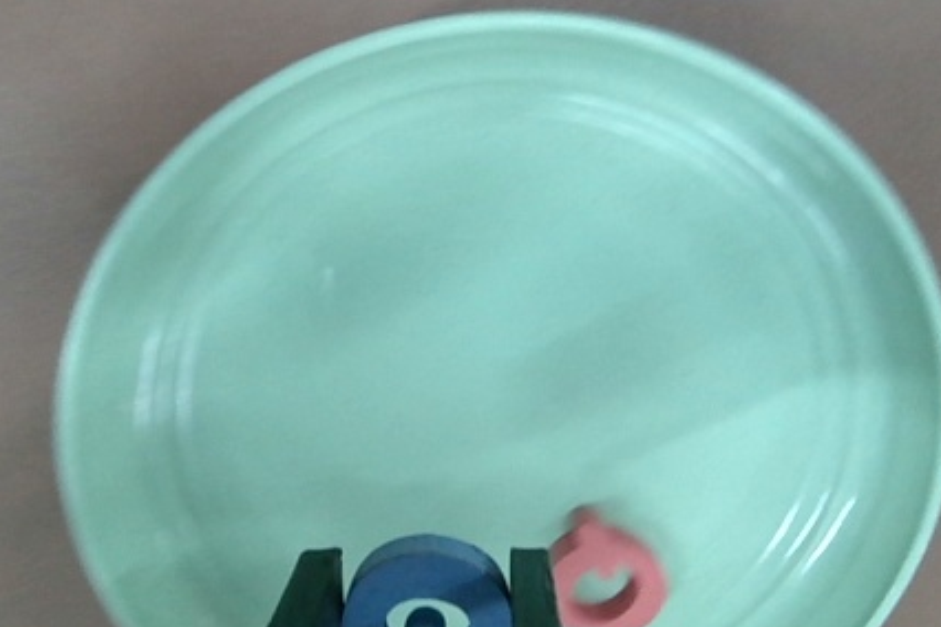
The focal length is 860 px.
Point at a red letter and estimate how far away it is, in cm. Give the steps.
Location: (606, 575)
Edge pixels: (552, 552), (657, 616)
Span in the image = √((657 − 552)² + (616 − 552)²) = 123 px
Real span ≈ 3.3 cm
Depth = focal length × real span ÷ span in the image = 860 × 3.3 ÷ 123 = 23.1 cm
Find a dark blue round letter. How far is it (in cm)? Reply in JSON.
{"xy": [423, 621], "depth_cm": 14.8}
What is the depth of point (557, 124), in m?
0.18
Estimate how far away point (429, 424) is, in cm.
21.0
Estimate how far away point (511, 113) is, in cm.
18.4
